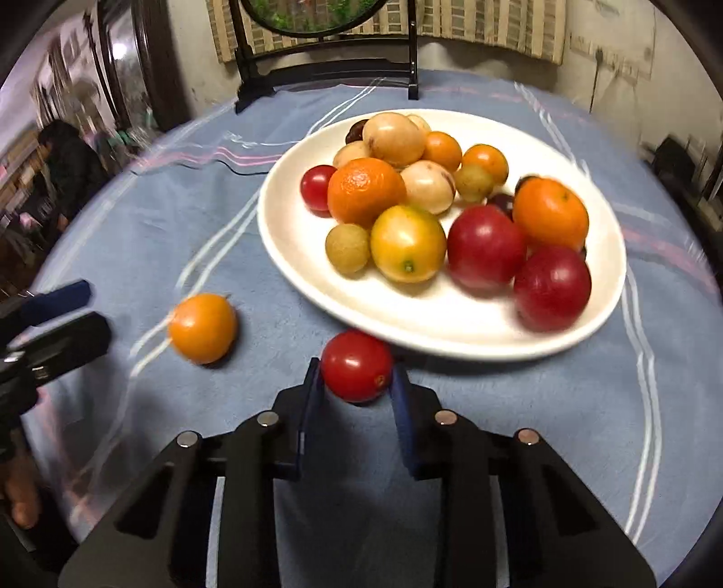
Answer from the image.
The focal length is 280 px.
I wonder if the smooth round red tomato seen at (357, 364) is further away from the camera than the blue striped cloth seen at (136, 235). -> no
Taking 210 millimetres as the threshold, is point (454, 354) beyond it from the camera? -> no
From the camera, how far is point (180, 187)? Give it in millimeters. Roughly is fine. Write numbers in words. -> two hundred forty-five millimetres
